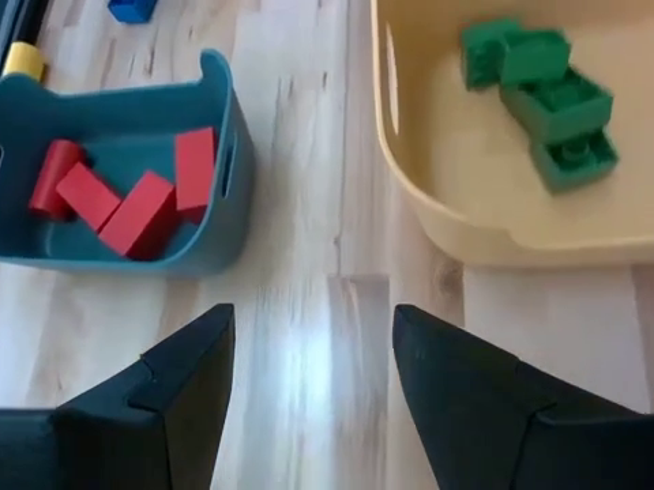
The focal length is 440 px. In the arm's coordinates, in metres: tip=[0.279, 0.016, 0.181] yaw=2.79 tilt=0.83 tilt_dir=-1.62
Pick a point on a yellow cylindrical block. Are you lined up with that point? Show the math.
Yellow cylindrical block: pixel (23, 61)
Going straight down, the gripper lands at: (387, 397)
Gap right in the picture ~ -0.296 m
Gap up in the picture ~ 0.302 m
Picture right, in the arm's axes = (cos(yaw), sin(yaw)) = (cos(2.79), sin(2.79)) = (-0.939, 0.344)
Picture up, in the arm's axes = (-sin(yaw), cos(yaw)) = (-0.344, -0.939)
Move = gap right * picture right + gap up * picture up = -0.296 * (-0.939, 0.344) + 0.302 * (-0.344, -0.939) = (0.174, -0.385) m
Goal = tip + move = (0.279, 0.016) + (0.174, -0.385) = (0.453, -0.369) m
Distance to move = sqrt(0.174**2 + (-0.385)**2) = 0.422 m
Lined up (within 0.02 m)? 0.422 >= 0.02, so no
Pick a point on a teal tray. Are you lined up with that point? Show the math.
Teal tray: pixel (124, 123)
Going straight down, the gripper lands at: (387, 397)
Gap right in the picture ~ -0.181 m
Gap up in the picture ~ 0.211 m
Picture right, in the arm's axes = (cos(yaw), sin(yaw)) = (cos(2.79), sin(2.79)) = (-0.939, 0.344)
Picture up, in the arm's axes = (-sin(yaw), cos(yaw)) = (-0.344, -0.939)
Move = gap right * picture right + gap up * picture up = -0.181 * (-0.939, 0.344) + 0.211 * (-0.344, -0.939) = (0.097, -0.260) m
Goal = tip + move = (0.279, 0.016) + (0.097, -0.260) = (0.376, -0.244) m
Distance to move = sqrt(0.097**2 + (-0.260)**2) = 0.278 m
Lined up (within 0.02 m)? 0.278 >= 0.02, so no
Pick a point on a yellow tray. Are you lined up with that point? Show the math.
Yellow tray: pixel (632, 218)
Going straight down, the gripper lands at: (387, 397)
Gap right in the picture ~ 0.145 m
Gap up in the picture ~ 0.088 m
Picture right, in the arm's axes = (cos(yaw), sin(yaw)) = (cos(2.79), sin(2.79)) = (-0.939, 0.344)
Picture up, in the arm's axes = (-sin(yaw), cos(yaw)) = (-0.344, -0.939)
Move = gap right * picture right + gap up * picture up = 0.145 * (-0.939, 0.344) + 0.088 * (-0.344, -0.939) = (-0.166, -0.033) m
Goal = tip + move = (0.279, 0.016) + (-0.166, -0.033) = (0.113, -0.017) m
Distance to move = sqrt((-0.166)**2 + (-0.033)**2) = 0.169 m
Lined up (within 0.02 m)? 0.169 >= 0.02, so no
